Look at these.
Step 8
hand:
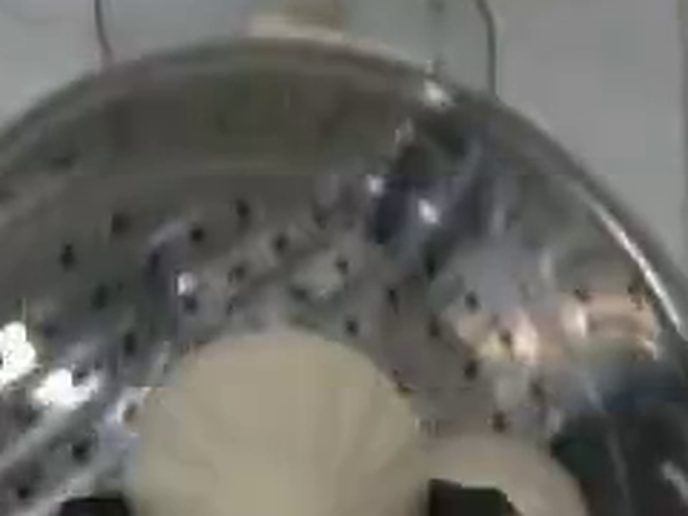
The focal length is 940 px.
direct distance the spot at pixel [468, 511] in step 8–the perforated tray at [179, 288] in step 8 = 219 mm.
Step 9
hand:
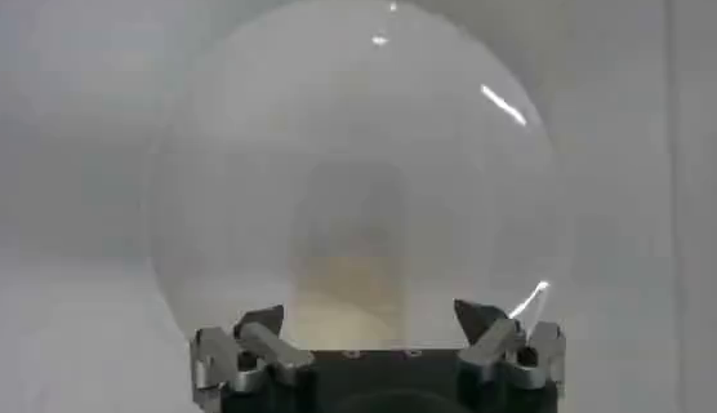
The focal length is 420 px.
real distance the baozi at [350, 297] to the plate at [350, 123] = 132 mm.
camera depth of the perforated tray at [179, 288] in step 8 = 378 mm.
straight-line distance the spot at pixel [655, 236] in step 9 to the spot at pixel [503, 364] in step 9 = 324 mm.
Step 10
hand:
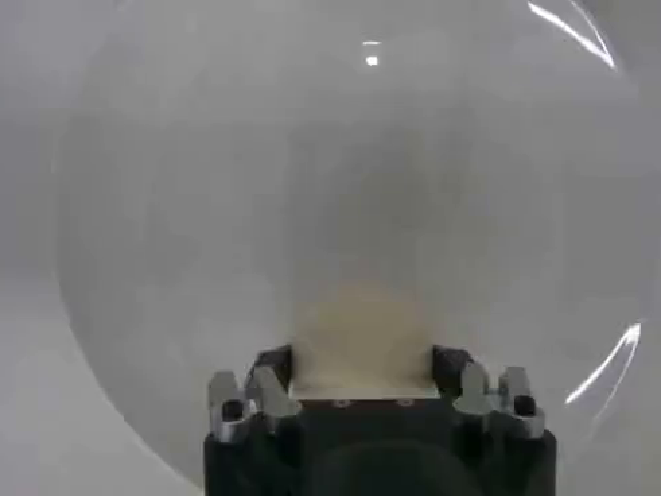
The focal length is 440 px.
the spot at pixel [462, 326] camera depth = 236 mm.
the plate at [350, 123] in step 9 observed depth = 325 mm.
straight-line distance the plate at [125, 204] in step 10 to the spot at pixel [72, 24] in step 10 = 103 mm.
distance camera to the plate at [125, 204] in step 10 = 218 mm.
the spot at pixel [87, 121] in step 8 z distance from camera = 325 mm.
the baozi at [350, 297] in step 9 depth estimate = 312 mm.
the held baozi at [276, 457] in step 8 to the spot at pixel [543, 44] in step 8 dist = 570 mm.
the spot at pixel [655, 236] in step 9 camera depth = 370 mm.
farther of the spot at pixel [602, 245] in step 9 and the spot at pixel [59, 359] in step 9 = The spot at pixel [602, 245] in step 9.
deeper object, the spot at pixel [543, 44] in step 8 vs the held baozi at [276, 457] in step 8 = The spot at pixel [543, 44] in step 8.
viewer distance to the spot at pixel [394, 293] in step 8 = 402 mm.
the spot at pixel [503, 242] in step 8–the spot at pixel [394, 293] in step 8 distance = 50 mm.
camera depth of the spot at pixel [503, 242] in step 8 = 392 mm.
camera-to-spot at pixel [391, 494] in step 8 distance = 200 mm.
